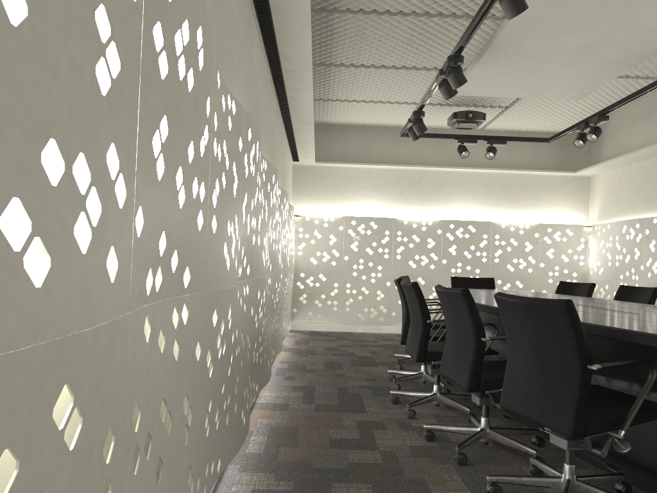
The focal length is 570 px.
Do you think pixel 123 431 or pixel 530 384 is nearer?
pixel 123 431

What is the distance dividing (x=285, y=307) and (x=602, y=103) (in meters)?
3.68

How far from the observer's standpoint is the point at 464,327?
253cm

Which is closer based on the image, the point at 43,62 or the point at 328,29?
the point at 43,62

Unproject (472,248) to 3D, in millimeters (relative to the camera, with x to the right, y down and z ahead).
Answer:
(1781, 28, 7036)

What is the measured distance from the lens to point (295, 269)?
6846 millimetres

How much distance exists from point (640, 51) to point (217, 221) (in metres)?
2.96

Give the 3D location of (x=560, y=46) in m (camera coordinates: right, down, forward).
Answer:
(1.35, -1.17, 3.32)

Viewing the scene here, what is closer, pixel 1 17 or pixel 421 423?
pixel 1 17

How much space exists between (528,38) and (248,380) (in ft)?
7.94

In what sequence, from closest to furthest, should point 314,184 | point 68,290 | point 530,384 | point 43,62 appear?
point 43,62 → point 68,290 → point 530,384 → point 314,184

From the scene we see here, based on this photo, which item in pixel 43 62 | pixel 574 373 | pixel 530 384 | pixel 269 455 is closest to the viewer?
pixel 43 62

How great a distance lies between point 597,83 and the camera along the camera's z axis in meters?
3.96

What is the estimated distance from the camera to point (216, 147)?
5.26 feet

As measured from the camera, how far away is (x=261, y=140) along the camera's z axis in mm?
3307

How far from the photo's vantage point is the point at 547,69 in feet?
12.1

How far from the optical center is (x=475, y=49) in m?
4.29

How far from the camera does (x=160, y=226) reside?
109 centimetres

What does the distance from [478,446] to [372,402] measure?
2.93ft

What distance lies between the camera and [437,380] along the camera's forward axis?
131 inches

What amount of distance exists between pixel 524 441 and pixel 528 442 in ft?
0.06

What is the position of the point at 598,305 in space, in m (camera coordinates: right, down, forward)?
(1.52, 0.33, 3.20)

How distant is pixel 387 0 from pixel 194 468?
3068 mm
